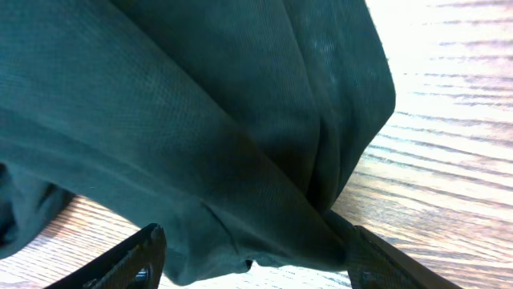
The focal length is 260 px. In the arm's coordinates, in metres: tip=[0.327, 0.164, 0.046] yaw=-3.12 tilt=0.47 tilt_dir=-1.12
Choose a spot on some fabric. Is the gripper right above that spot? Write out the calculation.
Fabric: at (196, 109)
Going straight down, the gripper lands at: (258, 229)
Error right in the picture: about -0.018 m
Error up in the picture: about 0.046 m
Picture right, in the arm's axes = (cos(yaw), sin(yaw)) = (cos(-3.12), sin(-3.12)) = (-1.000, -0.022)
Picture up, in the arm's axes = (-sin(yaw), cos(yaw)) = (0.022, -1.000)
Move = error right * picture right + error up * picture up = -0.018 * (-1.000, -0.022) + 0.046 * (0.022, -1.000) = (0.019, -0.046) m
New position = tip + move = (0.327, 0.164) + (0.019, -0.046) = (0.346, 0.118) m
Distance to move = sqrt(0.019^2 + (-0.046)^2) = 0.050 m
Lined up (within 0.02 m)? 0.050 >= 0.02, so no
